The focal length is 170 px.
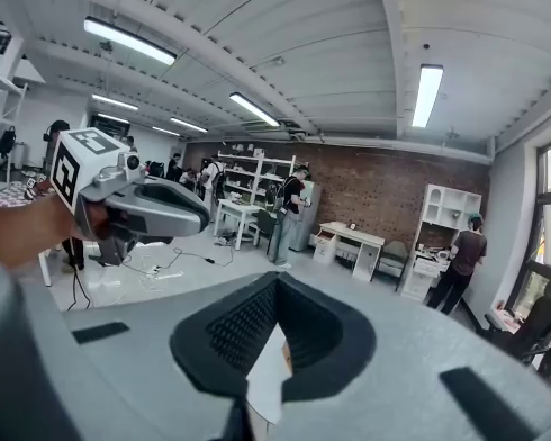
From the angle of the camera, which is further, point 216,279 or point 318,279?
point 318,279

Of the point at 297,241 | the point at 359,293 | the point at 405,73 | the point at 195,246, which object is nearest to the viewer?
the point at 405,73

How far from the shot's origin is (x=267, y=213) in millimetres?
3078

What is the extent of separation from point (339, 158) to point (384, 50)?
8.526ft

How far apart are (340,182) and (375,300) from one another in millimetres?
2446

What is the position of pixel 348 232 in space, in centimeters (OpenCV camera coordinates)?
(138.4, 25.1, 314.3)

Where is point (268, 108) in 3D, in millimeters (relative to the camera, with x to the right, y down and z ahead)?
(-165, -2408, 3183)

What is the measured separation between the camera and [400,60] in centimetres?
93.1

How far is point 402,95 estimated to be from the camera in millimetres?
1438

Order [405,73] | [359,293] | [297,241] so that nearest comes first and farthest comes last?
[405,73] < [359,293] < [297,241]

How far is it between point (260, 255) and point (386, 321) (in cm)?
220.6

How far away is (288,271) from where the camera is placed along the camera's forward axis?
9.150ft

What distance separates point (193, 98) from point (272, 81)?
87.35 inches

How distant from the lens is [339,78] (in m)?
1.70

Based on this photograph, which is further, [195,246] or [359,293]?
[195,246]

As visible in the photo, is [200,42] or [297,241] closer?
[200,42]

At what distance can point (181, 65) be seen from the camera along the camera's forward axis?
6.129 ft

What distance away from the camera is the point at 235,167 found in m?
4.87

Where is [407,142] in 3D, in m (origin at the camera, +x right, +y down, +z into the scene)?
(2.359, -1.300, 2.346)

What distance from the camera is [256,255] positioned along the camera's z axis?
3.11 metres

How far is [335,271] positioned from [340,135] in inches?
121.96

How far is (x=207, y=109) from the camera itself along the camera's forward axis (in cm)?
368.5

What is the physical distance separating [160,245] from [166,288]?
1092mm
